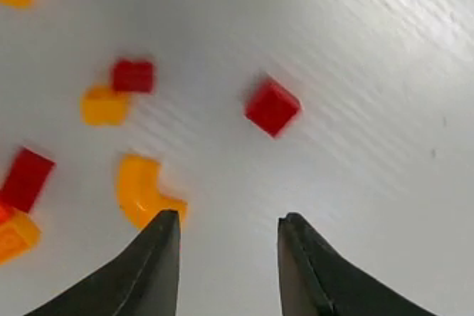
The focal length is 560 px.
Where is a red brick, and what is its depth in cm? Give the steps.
Pixel: (272, 106)
Opposite edges: (252, 90), (288, 123)
Apparent span = √((288 - 252)² + (123 - 90)²) = 49 px
Actual span ≈ 1.9 cm
Depth = focal length · actual span / apparent span = 560 · 1.9 / 49 = 21.7 cm
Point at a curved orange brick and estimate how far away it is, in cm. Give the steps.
Pixel: (140, 188)
Opposite edges: (121, 209), (158, 182)
Apparent span = √((158 - 121)² + (209 - 182)²) = 46 px
Actual span ≈ 2.0 cm
Depth = focal length · actual span / apparent span = 560 · 2.0 / 46 = 24.3 cm
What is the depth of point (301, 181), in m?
0.24
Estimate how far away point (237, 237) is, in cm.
25.3
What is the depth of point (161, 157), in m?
0.24
